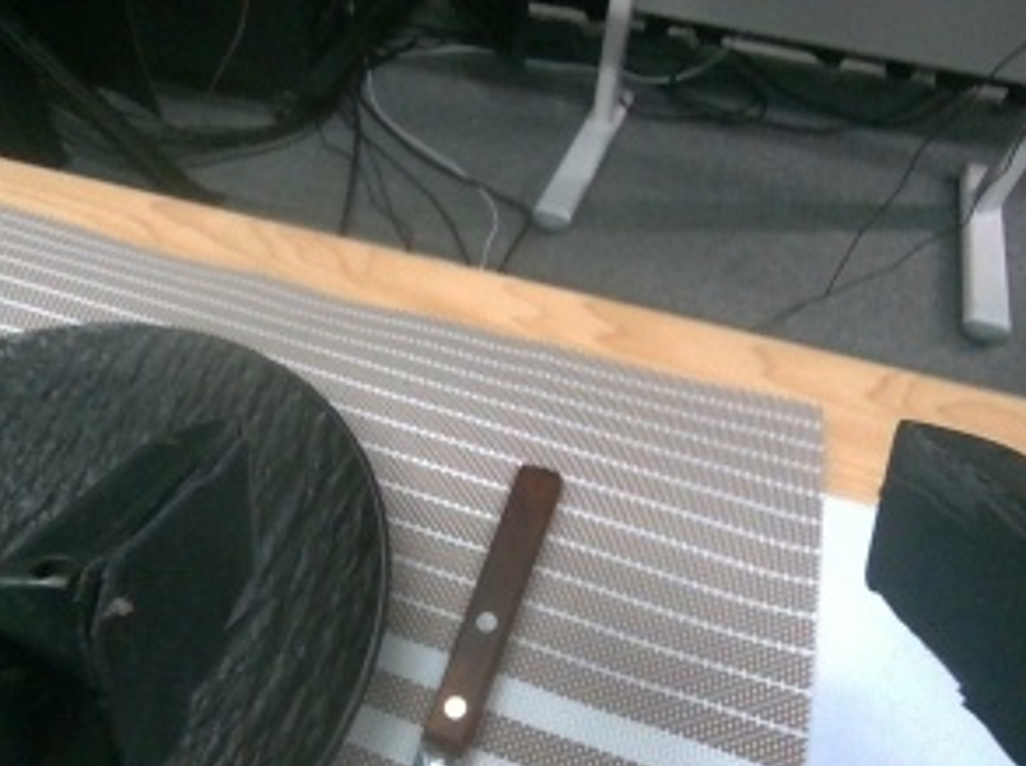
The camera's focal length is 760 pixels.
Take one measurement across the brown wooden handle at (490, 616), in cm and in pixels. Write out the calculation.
Physical span: about 9.6 cm
Endpoints: (443, 748), (544, 469)
Apparent span = sqrt((544 - 443)^2 + (748 - 469)^2) = 297 px
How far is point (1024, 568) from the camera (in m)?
0.07
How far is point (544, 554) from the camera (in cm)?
25.3
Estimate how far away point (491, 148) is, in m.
1.56
